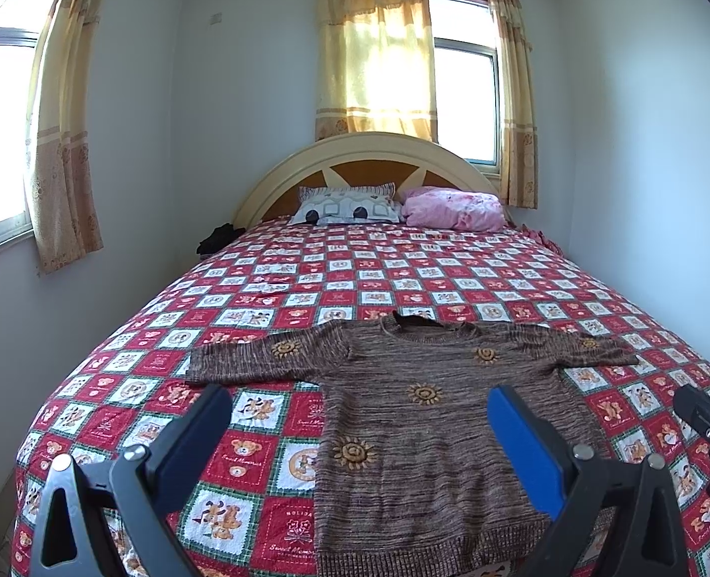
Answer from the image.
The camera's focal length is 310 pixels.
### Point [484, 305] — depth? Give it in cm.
~70.7 centimetres.

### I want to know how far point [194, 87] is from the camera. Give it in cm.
~163.8 centimetres.

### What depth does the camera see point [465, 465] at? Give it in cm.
~30.6 centimetres.

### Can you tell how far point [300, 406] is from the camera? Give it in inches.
~16.8 inches.

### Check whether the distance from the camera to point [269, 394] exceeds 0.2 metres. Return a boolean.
True

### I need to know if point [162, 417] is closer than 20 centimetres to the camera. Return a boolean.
False

